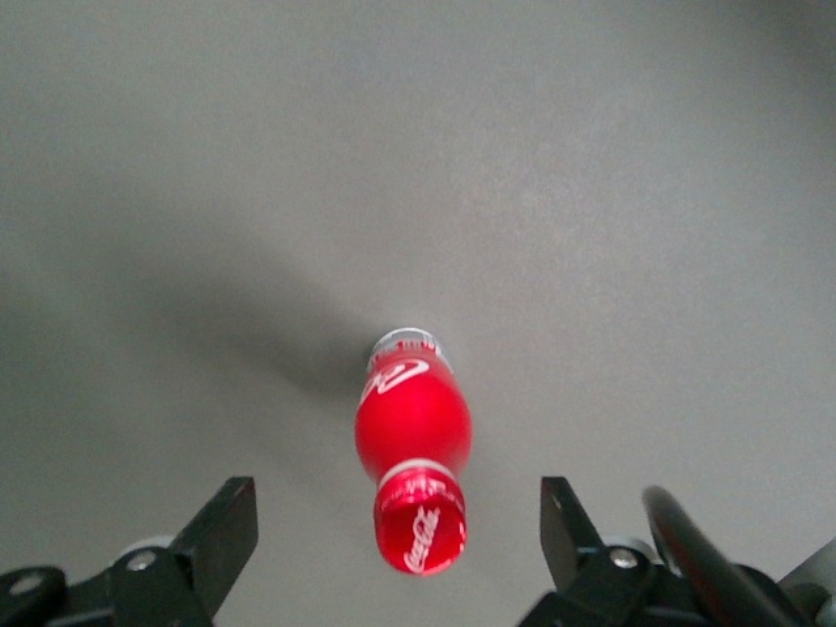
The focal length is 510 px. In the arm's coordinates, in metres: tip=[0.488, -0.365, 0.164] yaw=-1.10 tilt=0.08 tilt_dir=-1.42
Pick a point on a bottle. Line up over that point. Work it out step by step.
Bottle: at (413, 431)
Spot straight below the gripper: (392, 487)
Error right in the picture ~ 0.007 m
Error up in the picture ~ 0.016 m
Picture right, in the arm's axes = (cos(yaw), sin(yaw)) = (cos(-1.10), sin(-1.10)) = (0.454, -0.891)
Picture up, in the arm's axes = (-sin(yaw), cos(yaw)) = (0.891, 0.454)
Move = error right * picture right + error up * picture up = 0.007 * (0.454, -0.891) + 0.016 * (0.891, 0.454) = (0.017, 0.001) m
Target = tip + move = (0.488, -0.365) + (0.017, 0.001) = (0.505, -0.364) m
Length of the move = sqrt(0.017**2 + 0.001**2) = 0.017 m
Lined up already (within 0.02 m)? 0.017 < 0.02, so yes
